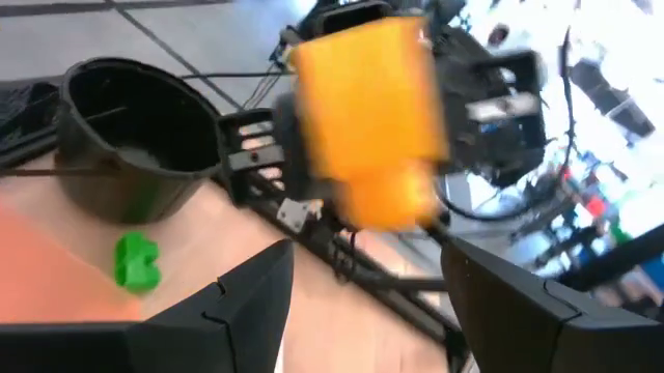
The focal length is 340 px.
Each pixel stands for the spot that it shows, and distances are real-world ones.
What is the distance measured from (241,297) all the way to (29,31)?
7.488 feet

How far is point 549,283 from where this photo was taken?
0.234 feet

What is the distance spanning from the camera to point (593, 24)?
142.48 inches

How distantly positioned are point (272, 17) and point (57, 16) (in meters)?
2.587

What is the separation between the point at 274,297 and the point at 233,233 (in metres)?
0.447

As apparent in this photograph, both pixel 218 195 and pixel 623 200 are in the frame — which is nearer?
pixel 218 195

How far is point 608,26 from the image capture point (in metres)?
3.543

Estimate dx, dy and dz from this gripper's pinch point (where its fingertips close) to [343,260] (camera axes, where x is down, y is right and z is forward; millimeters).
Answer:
(110, 7, 504)

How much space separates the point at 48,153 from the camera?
392mm

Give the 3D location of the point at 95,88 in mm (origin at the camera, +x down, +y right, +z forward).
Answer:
(-117, -275, 383)

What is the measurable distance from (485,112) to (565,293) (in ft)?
0.466

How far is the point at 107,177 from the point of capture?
325 millimetres

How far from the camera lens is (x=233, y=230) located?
1.683 feet

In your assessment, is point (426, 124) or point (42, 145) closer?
point (426, 124)

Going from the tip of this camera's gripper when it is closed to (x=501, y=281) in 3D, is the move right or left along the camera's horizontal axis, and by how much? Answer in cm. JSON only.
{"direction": "right", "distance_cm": 2.7}

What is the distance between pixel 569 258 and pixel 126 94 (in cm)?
457.1

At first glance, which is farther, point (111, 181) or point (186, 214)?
point (186, 214)

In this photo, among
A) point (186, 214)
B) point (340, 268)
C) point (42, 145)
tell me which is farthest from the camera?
point (340, 268)

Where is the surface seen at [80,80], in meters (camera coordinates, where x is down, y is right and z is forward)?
(-0.116, -0.267, 0.350)

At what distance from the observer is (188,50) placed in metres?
2.400

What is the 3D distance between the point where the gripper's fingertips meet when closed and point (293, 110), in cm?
9.8

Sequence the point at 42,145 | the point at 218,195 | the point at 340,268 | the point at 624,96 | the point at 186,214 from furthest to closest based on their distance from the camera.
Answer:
the point at 624,96 > the point at 340,268 > the point at 218,195 > the point at 186,214 > the point at 42,145

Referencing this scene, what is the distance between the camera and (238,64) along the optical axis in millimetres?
2742

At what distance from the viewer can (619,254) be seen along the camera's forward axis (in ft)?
1.659

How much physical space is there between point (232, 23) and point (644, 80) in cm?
419.2

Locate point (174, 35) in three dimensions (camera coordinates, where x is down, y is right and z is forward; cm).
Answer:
(-112.1, -115.9, 241.8)

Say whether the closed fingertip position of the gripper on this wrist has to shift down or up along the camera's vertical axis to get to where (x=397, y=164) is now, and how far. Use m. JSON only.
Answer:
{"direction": "up", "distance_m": 0.026}
